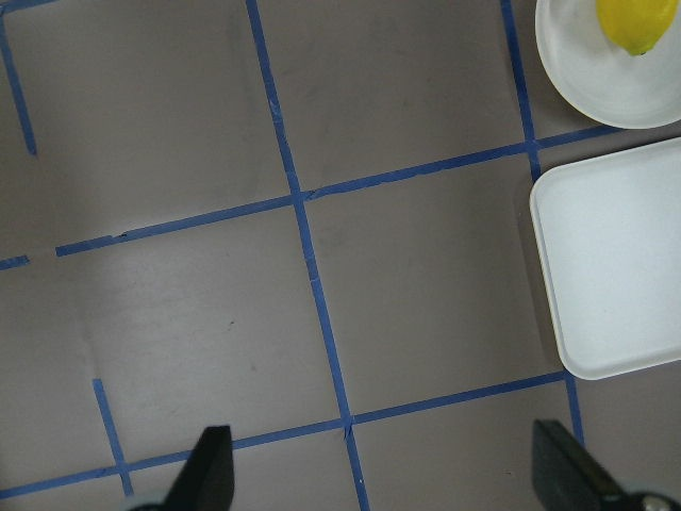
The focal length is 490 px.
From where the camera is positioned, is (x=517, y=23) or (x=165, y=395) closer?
(x=517, y=23)

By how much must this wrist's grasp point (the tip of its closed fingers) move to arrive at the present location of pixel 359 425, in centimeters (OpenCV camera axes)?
(0.6, 12.2, 36.4)

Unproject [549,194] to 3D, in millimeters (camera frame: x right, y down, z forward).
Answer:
(206, -61, 493)

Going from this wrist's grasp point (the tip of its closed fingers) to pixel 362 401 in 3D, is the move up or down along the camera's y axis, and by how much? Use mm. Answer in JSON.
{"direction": "down", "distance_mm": 96}

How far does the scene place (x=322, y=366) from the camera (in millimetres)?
517

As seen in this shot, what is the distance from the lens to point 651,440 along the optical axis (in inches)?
20.73

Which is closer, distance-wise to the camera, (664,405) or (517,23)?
(517,23)

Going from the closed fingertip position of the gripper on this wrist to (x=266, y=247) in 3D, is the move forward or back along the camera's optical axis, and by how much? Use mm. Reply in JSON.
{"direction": "forward", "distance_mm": 341}

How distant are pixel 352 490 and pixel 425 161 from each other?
35.6 centimetres

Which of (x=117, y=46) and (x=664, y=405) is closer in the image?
(x=117, y=46)

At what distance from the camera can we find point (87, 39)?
18.78 inches

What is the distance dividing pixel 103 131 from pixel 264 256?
199 millimetres

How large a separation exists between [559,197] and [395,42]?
22.2 cm

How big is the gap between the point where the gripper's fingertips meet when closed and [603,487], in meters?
0.068

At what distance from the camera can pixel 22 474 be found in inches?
20.96

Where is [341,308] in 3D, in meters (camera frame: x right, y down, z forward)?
(-0.002, 0.054, 0.509)

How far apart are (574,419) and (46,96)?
63.1 cm

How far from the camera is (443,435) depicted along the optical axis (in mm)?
526

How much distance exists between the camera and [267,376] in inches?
20.39

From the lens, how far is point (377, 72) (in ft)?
1.577

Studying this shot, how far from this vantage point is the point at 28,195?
0.495 m

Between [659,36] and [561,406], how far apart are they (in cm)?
36.6

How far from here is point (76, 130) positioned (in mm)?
488

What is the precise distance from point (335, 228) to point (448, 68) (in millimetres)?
190

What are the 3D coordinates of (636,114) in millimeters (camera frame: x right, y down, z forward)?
(283, -136, 474)
